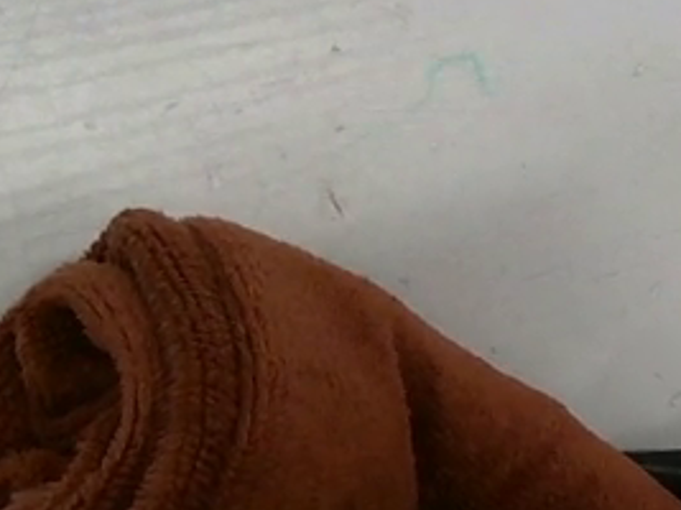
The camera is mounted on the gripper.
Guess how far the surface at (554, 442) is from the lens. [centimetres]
14.4 centimetres, roughly.

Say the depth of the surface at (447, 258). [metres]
0.188 metres, roughly.

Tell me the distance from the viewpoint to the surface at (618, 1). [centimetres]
It's about 20.9 centimetres away.

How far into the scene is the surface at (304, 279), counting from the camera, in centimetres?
Somewhere near 13.3 centimetres.

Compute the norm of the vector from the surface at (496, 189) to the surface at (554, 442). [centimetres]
It comes to 6.4 centimetres.

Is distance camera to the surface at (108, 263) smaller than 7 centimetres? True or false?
False.

